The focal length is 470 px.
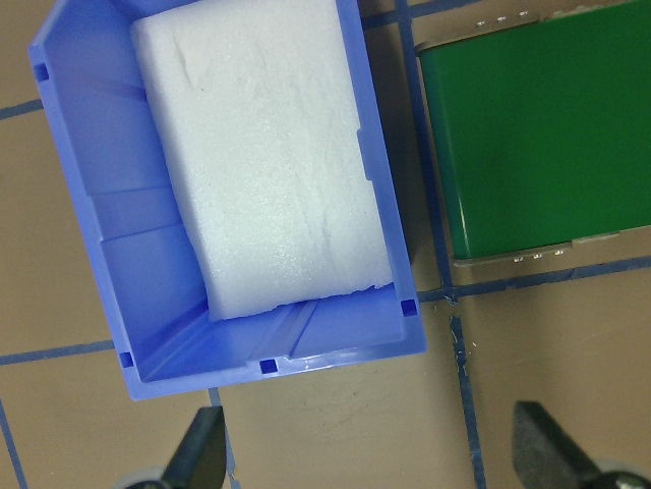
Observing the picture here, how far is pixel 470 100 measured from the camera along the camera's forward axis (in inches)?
12.75

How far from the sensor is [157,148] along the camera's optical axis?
39.8 cm

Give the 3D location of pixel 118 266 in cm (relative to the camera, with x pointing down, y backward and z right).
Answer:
(1.4, -31.9, -14.2)

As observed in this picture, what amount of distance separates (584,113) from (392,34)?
165 millimetres

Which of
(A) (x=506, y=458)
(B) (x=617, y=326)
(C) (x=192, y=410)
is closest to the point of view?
(B) (x=617, y=326)

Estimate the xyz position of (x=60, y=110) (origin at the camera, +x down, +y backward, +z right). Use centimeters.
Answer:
(-8.5, -29.5, -16.8)

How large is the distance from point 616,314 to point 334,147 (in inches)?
11.02

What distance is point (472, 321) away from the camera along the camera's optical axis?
420mm

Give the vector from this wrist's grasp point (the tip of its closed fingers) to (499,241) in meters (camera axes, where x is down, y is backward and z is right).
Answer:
(-0.061, -0.175, 0.110)

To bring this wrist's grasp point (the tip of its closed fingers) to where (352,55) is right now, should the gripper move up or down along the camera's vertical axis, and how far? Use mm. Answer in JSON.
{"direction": "up", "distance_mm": 165}

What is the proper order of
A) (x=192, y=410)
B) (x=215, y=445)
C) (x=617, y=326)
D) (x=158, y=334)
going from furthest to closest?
(x=192, y=410) → (x=617, y=326) → (x=158, y=334) → (x=215, y=445)

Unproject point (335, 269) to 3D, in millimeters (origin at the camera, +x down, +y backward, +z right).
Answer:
(19, -396, 6)

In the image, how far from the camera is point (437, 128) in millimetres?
334

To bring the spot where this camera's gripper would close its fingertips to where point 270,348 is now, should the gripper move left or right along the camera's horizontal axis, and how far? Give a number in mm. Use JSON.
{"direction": "left", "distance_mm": 52}

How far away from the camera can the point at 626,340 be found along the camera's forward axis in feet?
1.330

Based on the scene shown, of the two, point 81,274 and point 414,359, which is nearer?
point 414,359

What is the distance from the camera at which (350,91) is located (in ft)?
1.226

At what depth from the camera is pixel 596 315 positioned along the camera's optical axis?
0.405 metres

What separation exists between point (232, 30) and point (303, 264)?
197mm

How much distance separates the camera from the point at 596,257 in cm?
39.8

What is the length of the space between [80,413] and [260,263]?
10.61 inches

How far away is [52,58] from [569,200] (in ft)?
1.155

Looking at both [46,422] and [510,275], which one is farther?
[46,422]

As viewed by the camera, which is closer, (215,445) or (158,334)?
(215,445)

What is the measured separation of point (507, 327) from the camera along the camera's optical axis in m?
0.417

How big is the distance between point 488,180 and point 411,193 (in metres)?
0.088

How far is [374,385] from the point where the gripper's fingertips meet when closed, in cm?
29.3
